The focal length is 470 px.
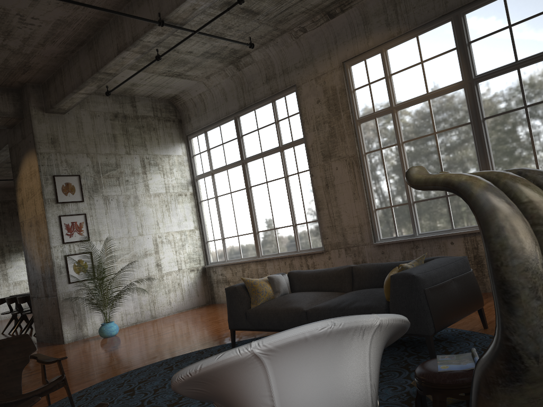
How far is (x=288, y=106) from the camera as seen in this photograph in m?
9.71

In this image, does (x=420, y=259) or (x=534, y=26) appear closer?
(x=420, y=259)

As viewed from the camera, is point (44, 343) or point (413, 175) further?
point (44, 343)

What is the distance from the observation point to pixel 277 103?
32.5 feet

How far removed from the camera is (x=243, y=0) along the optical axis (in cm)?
633

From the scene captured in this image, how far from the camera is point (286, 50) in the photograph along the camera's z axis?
945 cm

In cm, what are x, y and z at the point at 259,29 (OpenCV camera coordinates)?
(-23, -354, 879)

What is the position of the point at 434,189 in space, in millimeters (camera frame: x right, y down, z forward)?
(458, -81, 1325)

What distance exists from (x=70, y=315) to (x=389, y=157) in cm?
688

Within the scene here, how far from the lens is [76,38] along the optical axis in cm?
798

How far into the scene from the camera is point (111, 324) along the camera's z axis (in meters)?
9.15

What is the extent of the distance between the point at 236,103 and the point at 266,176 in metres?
1.86

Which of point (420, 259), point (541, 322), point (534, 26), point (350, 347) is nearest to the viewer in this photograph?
point (541, 322)

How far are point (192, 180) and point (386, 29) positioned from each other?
6.09 m

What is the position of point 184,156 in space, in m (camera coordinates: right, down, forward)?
(-2.23, -1.60, 12.00)

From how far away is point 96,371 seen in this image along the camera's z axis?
20.5 ft

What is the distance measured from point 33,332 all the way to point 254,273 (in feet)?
20.6

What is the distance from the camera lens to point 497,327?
3.88 ft

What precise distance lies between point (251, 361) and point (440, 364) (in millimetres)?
1491

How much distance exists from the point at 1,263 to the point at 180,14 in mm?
16075

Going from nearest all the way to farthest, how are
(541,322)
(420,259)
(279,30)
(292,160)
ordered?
(541,322), (420,259), (279,30), (292,160)

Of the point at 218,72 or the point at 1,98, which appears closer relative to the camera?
the point at 1,98

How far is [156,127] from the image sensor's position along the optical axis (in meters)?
11.5
